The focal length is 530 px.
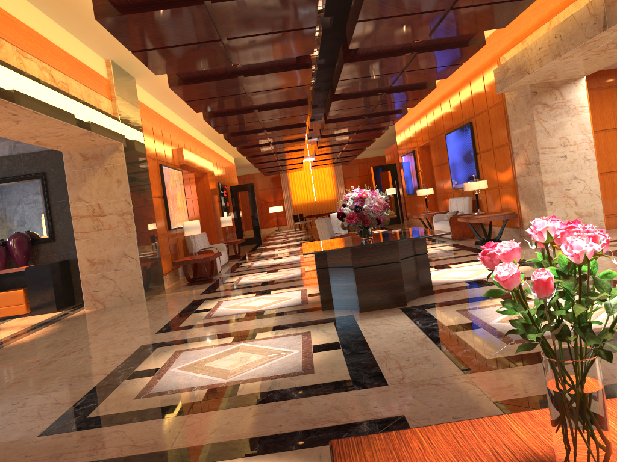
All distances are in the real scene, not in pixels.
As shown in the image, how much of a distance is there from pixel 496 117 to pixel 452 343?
23.7 ft

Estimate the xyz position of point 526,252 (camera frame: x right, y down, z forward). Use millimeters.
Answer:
(3532, 693, 8657)

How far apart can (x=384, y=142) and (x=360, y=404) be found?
27497 millimetres

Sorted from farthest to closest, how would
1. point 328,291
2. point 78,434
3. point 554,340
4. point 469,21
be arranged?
point 469,21
point 328,291
point 78,434
point 554,340

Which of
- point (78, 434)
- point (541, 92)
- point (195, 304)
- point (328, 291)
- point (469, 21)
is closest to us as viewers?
point (78, 434)

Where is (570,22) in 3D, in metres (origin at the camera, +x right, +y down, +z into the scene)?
(3.32, -2.37, 6.75)

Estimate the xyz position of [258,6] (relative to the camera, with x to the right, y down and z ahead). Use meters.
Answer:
(-0.50, -2.03, 5.33)

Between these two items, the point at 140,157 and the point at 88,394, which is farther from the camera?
the point at 140,157

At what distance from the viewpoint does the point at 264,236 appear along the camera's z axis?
92.9ft

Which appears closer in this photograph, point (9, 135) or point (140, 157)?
point (9, 135)

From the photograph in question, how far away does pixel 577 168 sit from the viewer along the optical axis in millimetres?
8916

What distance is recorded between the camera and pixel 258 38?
6297mm

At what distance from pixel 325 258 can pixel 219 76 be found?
136 inches

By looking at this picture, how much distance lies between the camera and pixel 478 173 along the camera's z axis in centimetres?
1177

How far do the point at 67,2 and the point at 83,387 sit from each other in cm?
479

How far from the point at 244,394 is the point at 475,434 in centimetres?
248

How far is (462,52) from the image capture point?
835 centimetres

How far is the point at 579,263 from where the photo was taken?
1085 mm

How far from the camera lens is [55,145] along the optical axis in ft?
27.7

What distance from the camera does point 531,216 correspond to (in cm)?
954

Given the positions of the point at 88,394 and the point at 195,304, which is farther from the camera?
the point at 195,304

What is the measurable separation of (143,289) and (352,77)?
5059 mm

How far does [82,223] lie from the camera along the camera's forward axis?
29.8 feet
